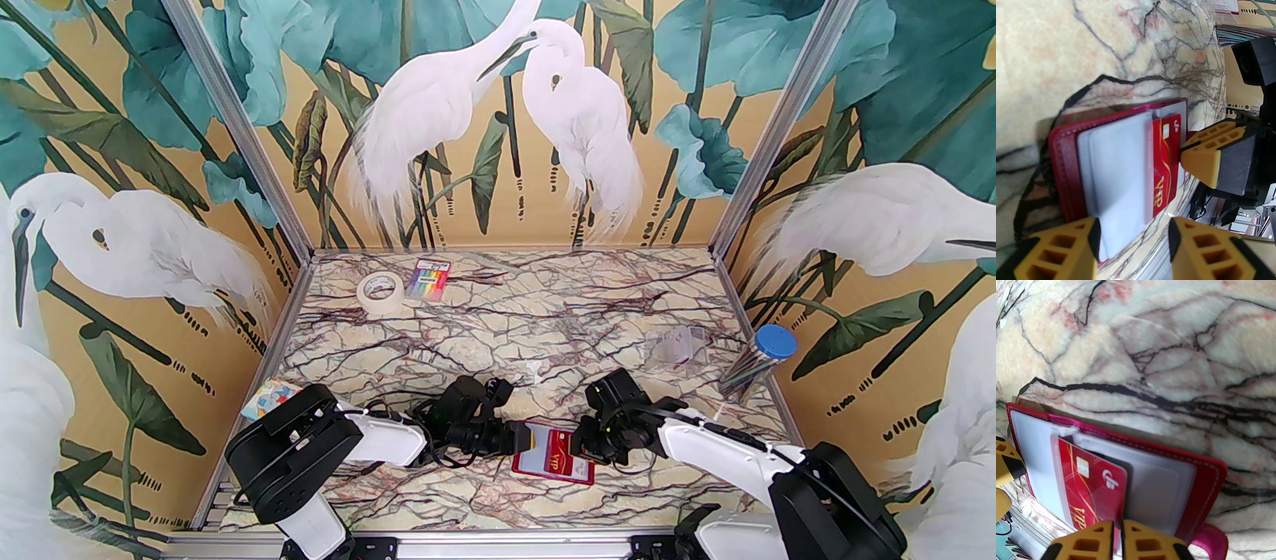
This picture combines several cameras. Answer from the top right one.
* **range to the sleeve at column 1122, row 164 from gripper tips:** 3.1 cm.
